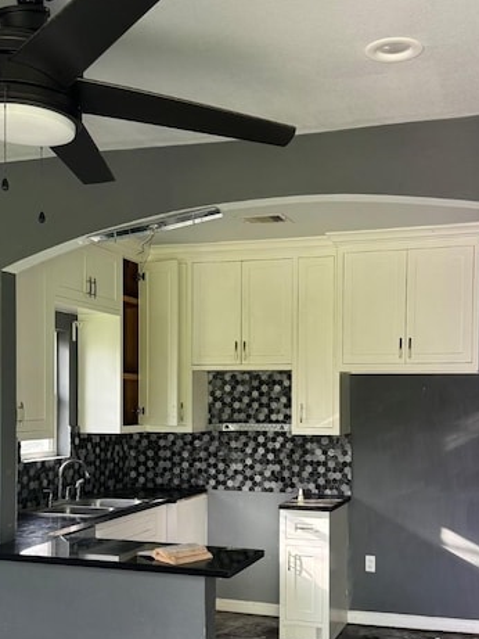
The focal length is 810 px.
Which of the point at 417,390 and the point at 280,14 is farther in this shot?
the point at 417,390

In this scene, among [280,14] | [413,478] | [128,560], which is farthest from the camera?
[413,478]

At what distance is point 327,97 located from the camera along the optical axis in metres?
2.94

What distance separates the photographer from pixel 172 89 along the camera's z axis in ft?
9.64

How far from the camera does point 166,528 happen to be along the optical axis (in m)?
5.30

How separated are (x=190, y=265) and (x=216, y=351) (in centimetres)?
63

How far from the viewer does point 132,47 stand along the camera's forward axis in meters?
2.61

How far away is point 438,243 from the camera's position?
5.03 metres

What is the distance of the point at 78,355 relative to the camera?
544cm

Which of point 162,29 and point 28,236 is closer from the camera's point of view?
point 162,29

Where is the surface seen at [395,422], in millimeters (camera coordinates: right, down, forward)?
(1066, 703, 5464)

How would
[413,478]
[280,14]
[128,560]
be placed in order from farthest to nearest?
[413,478] → [128,560] → [280,14]

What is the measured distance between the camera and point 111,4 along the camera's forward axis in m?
1.65

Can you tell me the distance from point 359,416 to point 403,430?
0.32 meters

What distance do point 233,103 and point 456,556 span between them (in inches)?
139

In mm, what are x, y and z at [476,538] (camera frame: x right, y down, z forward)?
(1568, 1442, 5180)

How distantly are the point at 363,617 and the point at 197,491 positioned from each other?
58.0 inches

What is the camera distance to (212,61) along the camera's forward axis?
2703 mm

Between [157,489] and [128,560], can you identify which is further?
[157,489]

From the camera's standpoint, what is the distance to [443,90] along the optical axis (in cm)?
286

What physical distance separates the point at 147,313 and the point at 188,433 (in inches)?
36.2

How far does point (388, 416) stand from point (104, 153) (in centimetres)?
285

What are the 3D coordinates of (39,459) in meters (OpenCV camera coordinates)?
(-1.24, 0.87, 5.00)
